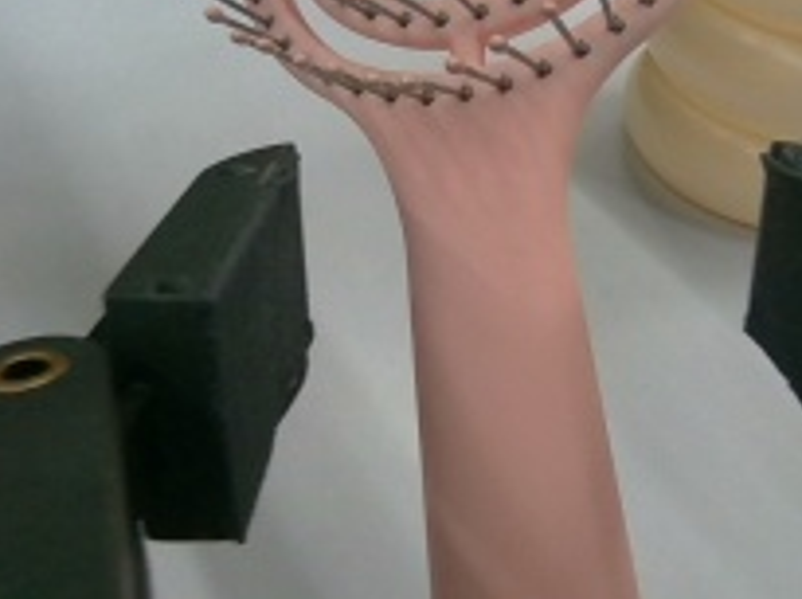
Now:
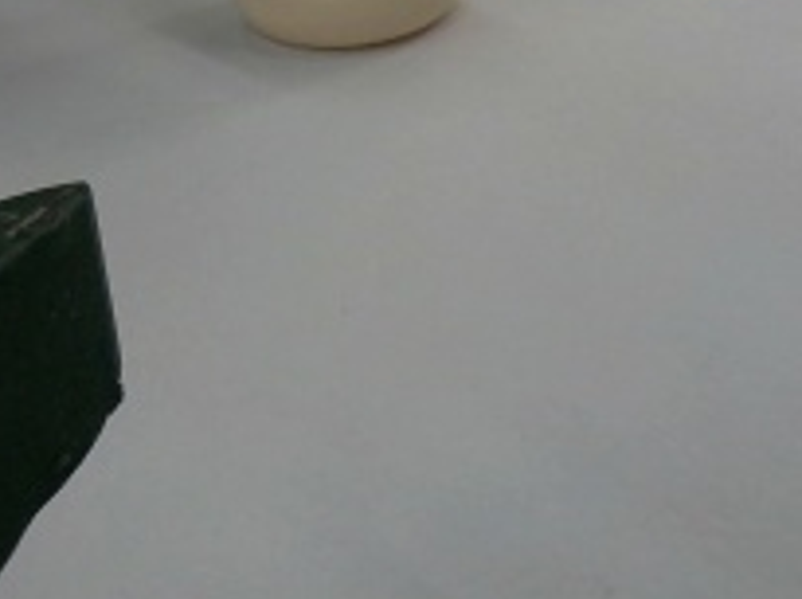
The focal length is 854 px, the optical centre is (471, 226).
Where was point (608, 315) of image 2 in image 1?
out of view
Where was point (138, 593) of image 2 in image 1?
out of view
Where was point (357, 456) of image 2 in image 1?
out of view
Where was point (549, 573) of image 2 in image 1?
out of view
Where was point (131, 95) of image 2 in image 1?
hidden
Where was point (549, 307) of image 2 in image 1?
out of view
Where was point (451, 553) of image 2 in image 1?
out of view
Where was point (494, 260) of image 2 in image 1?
out of view
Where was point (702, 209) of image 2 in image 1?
out of view
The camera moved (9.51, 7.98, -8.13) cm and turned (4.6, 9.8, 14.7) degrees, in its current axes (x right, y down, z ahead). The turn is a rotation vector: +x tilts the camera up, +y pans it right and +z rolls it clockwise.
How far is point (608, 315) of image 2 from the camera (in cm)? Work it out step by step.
In image 1: out of view, so can't triangulate
Depth ≈ 22.2 cm
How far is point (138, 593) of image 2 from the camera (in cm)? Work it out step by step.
In image 1: out of view, so can't triangulate
Depth ≈ 16.1 cm
